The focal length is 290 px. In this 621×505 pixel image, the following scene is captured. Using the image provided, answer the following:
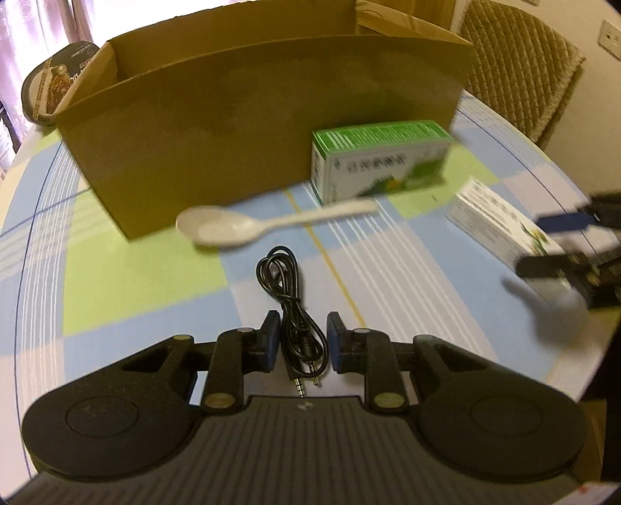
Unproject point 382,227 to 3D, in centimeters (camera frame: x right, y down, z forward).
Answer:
(6.0, -1.7, 22.3)

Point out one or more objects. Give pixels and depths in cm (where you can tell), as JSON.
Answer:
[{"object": "white carton", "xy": [493, 221], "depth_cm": 19.3}, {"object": "checked counter", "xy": [116, 291], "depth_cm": 18.6}, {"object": "open cardboard box", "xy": [252, 116], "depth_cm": 17.5}, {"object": "white spoon", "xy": [248, 225], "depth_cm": 21.8}, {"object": "green carton", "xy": [380, 159], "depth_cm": 20.4}, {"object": "coiled black audio cable", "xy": [289, 303]}]

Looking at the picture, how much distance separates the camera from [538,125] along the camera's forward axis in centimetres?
56.2

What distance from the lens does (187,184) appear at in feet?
0.645

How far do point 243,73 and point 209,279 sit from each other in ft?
0.450

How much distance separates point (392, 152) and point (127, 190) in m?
0.194

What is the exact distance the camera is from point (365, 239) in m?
0.216

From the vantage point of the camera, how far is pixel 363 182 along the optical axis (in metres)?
0.219

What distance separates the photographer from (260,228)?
217mm

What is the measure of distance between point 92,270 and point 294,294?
0.566 feet

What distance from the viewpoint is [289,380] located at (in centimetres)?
15.6

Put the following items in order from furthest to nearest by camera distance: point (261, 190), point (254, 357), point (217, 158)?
1. point (261, 190)
2. point (217, 158)
3. point (254, 357)

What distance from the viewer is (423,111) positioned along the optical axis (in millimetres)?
230

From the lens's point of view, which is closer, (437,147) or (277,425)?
(277,425)

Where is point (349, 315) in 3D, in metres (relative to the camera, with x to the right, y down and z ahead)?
(0.028, 0.042, 0.182)

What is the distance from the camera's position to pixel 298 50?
0.146 meters

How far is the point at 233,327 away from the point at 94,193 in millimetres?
135

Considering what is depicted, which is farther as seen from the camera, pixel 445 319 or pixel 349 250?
pixel 349 250
